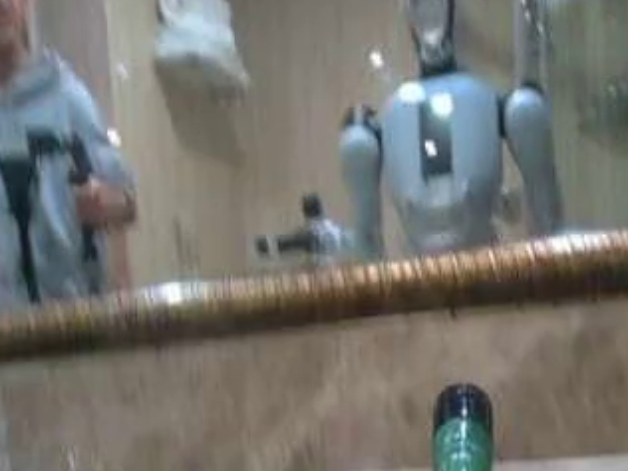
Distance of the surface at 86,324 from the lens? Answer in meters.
Measured from the camera, the surface at 86,324 is 0.810m away.
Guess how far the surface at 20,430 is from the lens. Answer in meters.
In this image, the depth of the surface at 20,430 is roughly 0.844m.
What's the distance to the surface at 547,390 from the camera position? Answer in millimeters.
Looking through the camera, the surface at 547,390 is about 649mm away.
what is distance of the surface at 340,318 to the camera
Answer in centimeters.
The surface at 340,318 is at a depth of 72.5cm.
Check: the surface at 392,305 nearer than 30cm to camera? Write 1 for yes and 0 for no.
0
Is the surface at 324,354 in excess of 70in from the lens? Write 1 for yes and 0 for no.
0
